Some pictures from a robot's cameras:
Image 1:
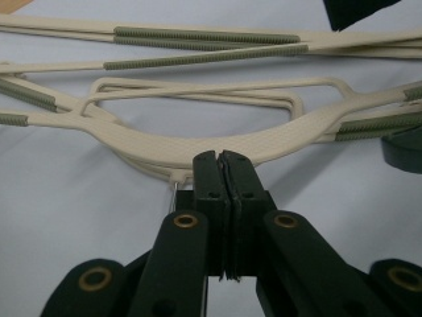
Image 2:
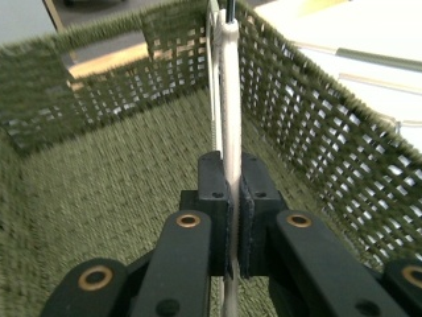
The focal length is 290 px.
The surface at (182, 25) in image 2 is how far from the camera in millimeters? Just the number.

295

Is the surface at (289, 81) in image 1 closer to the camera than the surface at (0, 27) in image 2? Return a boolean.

true

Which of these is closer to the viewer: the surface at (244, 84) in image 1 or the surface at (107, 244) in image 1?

surface at (107, 244) in image 1

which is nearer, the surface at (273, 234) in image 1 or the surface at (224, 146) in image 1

surface at (273, 234) in image 1

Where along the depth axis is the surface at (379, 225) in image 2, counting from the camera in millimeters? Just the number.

225

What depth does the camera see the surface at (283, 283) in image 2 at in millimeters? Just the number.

72

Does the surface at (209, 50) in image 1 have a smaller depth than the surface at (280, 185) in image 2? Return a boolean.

true

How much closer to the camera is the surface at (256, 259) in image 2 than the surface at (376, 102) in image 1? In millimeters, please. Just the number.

70

